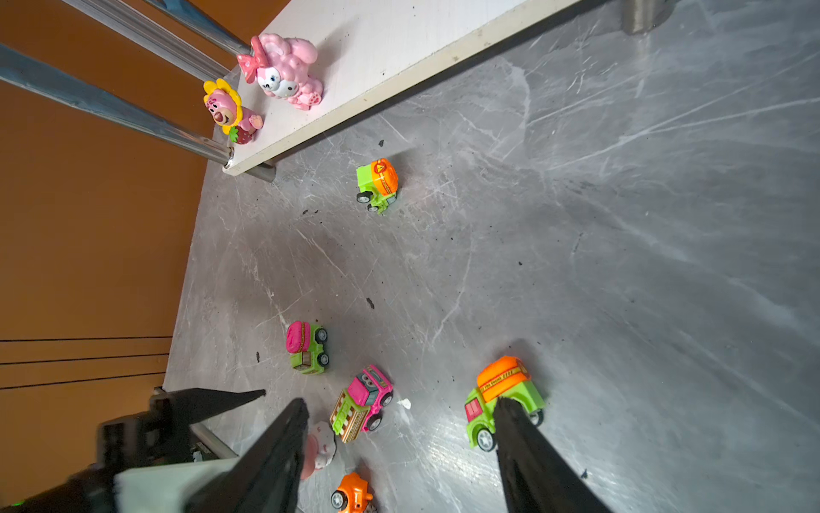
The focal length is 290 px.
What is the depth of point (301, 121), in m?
0.30
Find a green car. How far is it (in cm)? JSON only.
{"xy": [306, 339], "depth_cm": 29.4}
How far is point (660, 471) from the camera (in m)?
0.14
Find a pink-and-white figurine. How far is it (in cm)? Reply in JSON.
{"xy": [280, 61], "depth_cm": 24.0}
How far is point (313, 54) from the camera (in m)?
0.25
